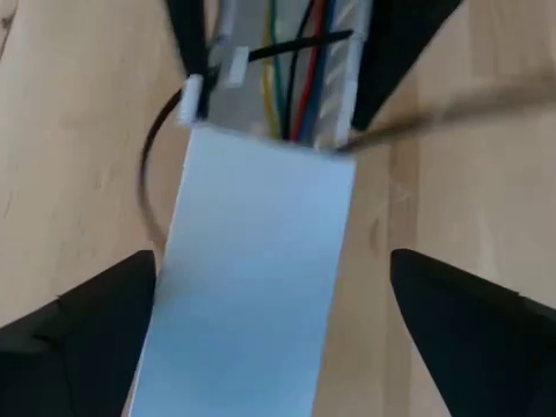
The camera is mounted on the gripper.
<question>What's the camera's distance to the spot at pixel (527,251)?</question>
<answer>Maybe 19.3 cm.</answer>
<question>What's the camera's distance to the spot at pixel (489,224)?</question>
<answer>Maybe 19.5 cm.</answer>
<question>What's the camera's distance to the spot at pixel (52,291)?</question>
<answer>Maybe 17.4 cm.</answer>
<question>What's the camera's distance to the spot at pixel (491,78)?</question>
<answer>Maybe 21.6 cm.</answer>
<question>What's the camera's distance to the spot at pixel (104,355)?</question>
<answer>Maybe 7.2 cm.</answer>
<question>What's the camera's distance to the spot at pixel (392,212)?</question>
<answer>Maybe 19.3 cm.</answer>
